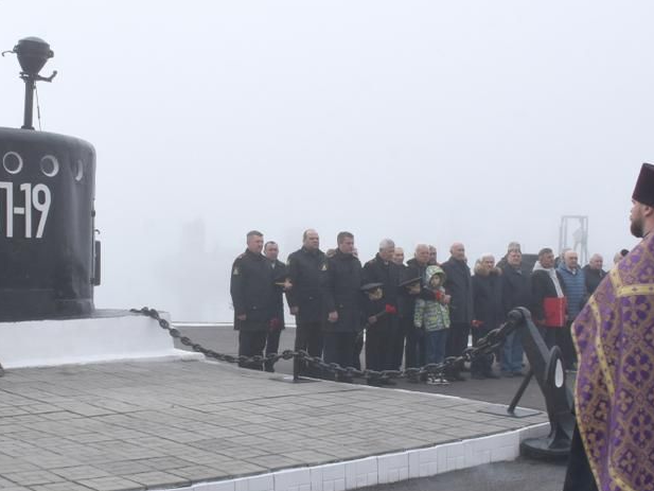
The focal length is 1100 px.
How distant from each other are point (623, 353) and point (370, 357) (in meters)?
7.94

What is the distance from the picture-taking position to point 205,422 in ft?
24.5

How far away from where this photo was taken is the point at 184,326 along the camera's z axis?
67.9ft

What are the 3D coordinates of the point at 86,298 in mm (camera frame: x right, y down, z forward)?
(-2444, 538, 11033)

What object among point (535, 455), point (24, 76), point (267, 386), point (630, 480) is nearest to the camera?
point (630, 480)

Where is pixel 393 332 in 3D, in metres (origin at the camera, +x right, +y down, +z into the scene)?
(0.73, 0.96, 12.27)

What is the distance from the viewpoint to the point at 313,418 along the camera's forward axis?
7.81m

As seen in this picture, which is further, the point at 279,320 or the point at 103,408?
the point at 279,320

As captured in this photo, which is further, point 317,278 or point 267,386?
point 317,278

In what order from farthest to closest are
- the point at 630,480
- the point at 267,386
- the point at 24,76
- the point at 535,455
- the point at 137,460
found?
the point at 24,76
the point at 267,386
the point at 535,455
the point at 137,460
the point at 630,480

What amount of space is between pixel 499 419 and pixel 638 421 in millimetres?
3698

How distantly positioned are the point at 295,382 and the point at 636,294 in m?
5.62

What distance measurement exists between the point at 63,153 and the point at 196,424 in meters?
4.10

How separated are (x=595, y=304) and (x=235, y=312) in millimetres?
7436

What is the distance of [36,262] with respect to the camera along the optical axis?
404 inches

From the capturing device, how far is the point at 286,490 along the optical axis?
5899 mm

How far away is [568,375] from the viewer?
13.4 metres

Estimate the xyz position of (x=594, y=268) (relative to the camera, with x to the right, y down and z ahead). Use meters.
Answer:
(3.56, 0.32, 15.24)

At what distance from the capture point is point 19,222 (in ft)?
33.1

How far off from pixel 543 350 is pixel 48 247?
501cm

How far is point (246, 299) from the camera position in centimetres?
1157

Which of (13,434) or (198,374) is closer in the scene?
(13,434)

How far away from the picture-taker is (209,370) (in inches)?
416
